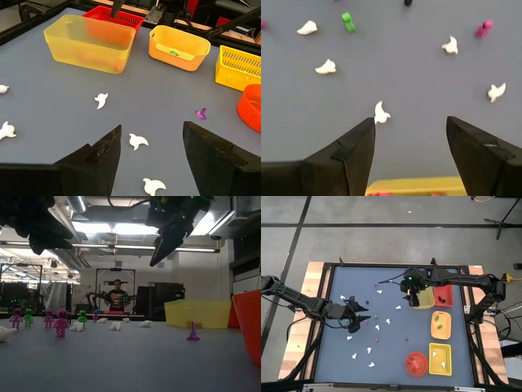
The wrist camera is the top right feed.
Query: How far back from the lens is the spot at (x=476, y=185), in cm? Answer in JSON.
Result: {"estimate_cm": 7.6}
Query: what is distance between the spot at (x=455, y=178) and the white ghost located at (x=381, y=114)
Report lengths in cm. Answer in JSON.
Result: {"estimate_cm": 13.7}
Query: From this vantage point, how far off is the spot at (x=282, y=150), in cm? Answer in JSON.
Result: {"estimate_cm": 25.1}
